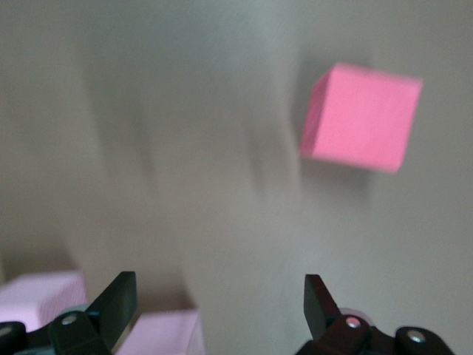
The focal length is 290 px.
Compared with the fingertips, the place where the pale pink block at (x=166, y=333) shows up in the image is lower.
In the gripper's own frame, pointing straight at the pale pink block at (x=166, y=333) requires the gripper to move down.
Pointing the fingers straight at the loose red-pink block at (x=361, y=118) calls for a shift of 91mm to the right and 101mm up.
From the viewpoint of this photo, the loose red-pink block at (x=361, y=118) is 189mm away.
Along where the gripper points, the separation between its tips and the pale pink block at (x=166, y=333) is 74mm.
